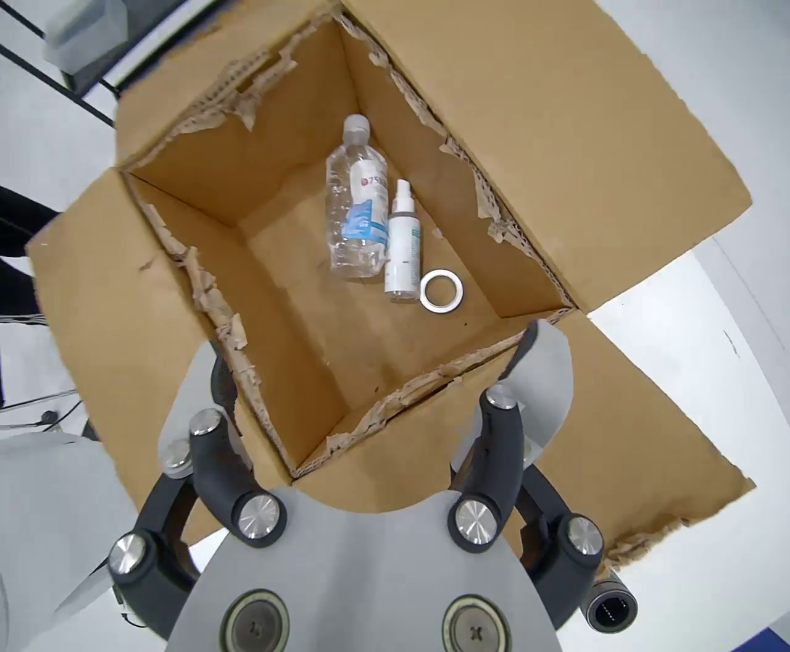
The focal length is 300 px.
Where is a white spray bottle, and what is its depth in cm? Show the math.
Position in the image: (402, 247)
Edge pixels: (401, 300), (405, 180)
Apparent size = sqrt((405 - 401)^2 + (300 - 180)^2) = 120 px
Physical size: about 14.0 cm
Depth = focal length * physical size / apparent size = 300 * 14.0 / 120 = 35.0 cm
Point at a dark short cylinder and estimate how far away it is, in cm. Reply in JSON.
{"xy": [607, 604], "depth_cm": 26.5}
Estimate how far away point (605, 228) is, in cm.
17.5
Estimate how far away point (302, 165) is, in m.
0.371
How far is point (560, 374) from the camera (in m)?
0.080
